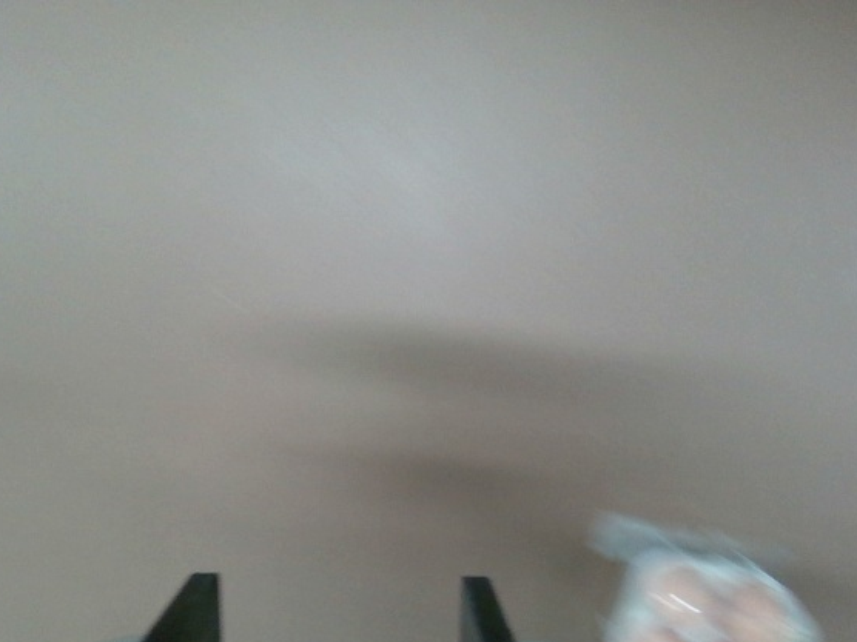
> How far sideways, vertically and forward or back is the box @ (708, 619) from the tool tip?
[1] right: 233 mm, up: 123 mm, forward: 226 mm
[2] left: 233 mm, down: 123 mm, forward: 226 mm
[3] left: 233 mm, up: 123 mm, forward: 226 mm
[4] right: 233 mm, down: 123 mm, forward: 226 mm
4
